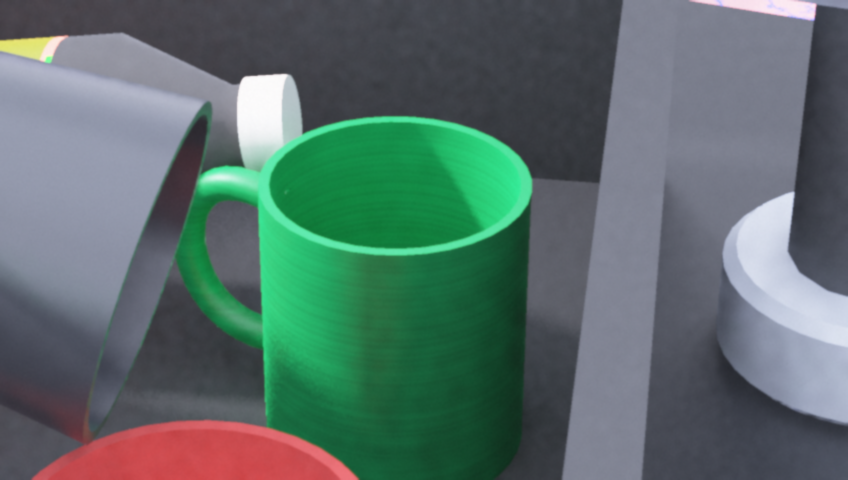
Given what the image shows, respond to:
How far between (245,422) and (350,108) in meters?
0.161

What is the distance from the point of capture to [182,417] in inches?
25.82

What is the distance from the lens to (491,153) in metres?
0.628

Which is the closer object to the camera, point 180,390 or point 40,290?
point 40,290

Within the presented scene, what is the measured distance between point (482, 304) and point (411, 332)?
2.1 centimetres

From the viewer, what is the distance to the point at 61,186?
432 mm

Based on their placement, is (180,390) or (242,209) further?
(242,209)

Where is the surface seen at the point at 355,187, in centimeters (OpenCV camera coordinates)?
(-2.0, -1.6, 64.7)

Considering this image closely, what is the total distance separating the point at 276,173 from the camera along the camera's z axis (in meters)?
0.617

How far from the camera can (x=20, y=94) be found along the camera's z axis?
1.456ft

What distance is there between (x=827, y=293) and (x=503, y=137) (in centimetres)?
15.7

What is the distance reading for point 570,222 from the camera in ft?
2.476

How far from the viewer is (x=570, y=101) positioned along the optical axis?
762mm

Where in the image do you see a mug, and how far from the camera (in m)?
[384, 319], 0.586 m

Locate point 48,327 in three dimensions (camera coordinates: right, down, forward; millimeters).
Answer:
(-75, 17, 432)

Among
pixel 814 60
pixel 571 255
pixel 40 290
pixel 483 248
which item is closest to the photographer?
pixel 40 290

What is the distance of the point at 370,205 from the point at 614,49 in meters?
0.139

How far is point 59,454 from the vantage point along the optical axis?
0.640 meters
